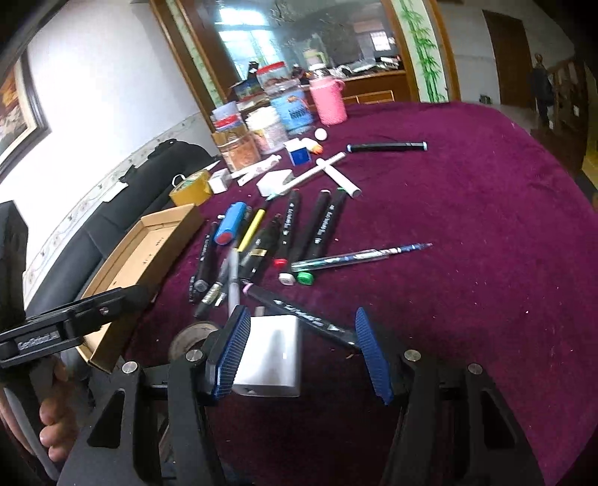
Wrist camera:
**Question:** Let me know the depth of the spot at pixel (421, 129).
(a) 39.7 centimetres (b) 76.4 centimetres
**Answer:** (a) 39.7 centimetres

**Question:** Let me know the depth of the spot at pixel (104, 270).
(a) 16.6 centimetres (b) 34.0 centimetres
**Answer:** (b) 34.0 centimetres

**Question:** Let me know the depth of the spot at pixel (218, 340).
(a) 8.6 centimetres (b) 18.7 centimetres
**Answer:** (a) 8.6 centimetres

**Question:** Let me know the depth of the spot at pixel (384, 159).
(a) 18.6 centimetres (b) 34.3 centimetres (c) 5.5 centimetres (d) 10.1 centimetres
**Answer:** (b) 34.3 centimetres

**Question:** Let me know the depth of the spot at pixel (161, 345).
(a) 43.8 centimetres (b) 187.4 centimetres (c) 90.6 centimetres (d) 21.1 centimetres
**Answer:** (d) 21.1 centimetres

**Question:** Let me know the depth of the spot at pixel (410, 134).
(a) 39.3 centimetres (b) 57.2 centimetres
**Answer:** (a) 39.3 centimetres

